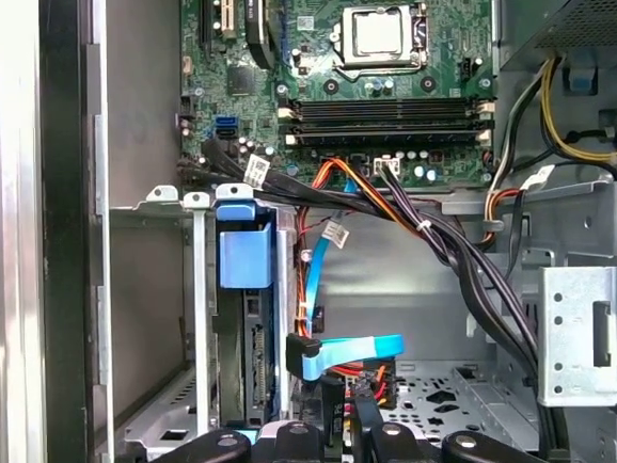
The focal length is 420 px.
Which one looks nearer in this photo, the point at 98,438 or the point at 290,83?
the point at 98,438

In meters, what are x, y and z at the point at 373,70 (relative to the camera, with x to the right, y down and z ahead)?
(0.050, -0.125, 0.329)

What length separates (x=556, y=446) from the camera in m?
0.196

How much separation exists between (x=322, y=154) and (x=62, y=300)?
0.684 ft

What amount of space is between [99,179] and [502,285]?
218mm

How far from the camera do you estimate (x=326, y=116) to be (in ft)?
1.054

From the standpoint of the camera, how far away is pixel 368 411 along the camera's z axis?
127 mm

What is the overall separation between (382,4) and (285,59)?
8.8cm

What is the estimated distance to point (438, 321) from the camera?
0.343m

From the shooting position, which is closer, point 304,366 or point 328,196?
point 304,366

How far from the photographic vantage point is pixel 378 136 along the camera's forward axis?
0.305 m

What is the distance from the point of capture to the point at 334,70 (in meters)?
0.331

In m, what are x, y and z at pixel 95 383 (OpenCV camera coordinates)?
(-0.095, 0.068, 0.187)

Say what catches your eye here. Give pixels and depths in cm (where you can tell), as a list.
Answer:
- disk (249, 336): 19.9 cm
- blue data cable (345, 351)

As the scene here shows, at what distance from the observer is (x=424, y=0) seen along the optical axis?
326 mm

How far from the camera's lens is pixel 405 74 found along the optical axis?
1.071 feet

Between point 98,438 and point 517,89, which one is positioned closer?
point 98,438

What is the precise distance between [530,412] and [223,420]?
0.628 feet
